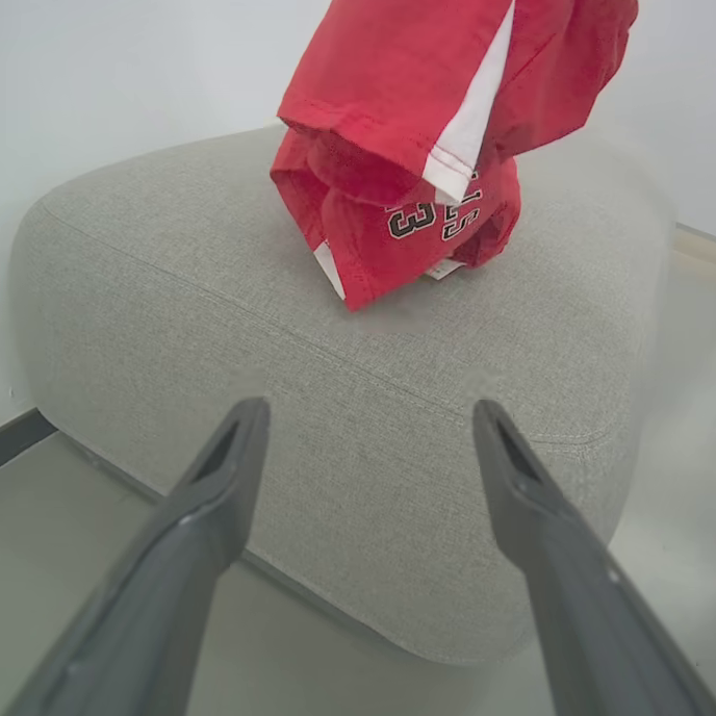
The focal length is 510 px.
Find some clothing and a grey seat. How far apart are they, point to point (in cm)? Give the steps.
Clothing: pixel (443, 84), depth ~ 24.1 cm
Grey seat: pixel (180, 315), depth ~ 36.8 cm
Difference across the image ~ 19.5 cm
Depth difference = 36.8 - 24.1 = 12.7 cm
Straight-line distance = sqrt(difference across the image**2 + depth difference**2) = sqrt(19.5**2 + 12.7**2) = 23.3 cm
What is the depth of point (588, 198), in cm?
59.1
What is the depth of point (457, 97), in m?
0.242
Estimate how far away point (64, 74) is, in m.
0.461
